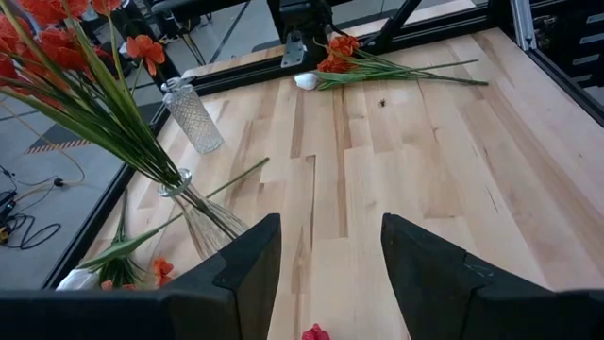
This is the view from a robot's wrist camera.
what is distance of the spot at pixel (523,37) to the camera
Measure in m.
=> 0.523 metres
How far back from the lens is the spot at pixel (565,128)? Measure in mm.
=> 384 millimetres
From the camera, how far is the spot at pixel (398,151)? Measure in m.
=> 0.436 metres
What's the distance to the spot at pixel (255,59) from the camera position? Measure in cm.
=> 80.4 centimetres
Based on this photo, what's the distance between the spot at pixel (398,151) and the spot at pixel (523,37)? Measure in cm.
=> 32.9 centimetres
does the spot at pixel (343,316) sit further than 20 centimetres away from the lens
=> yes
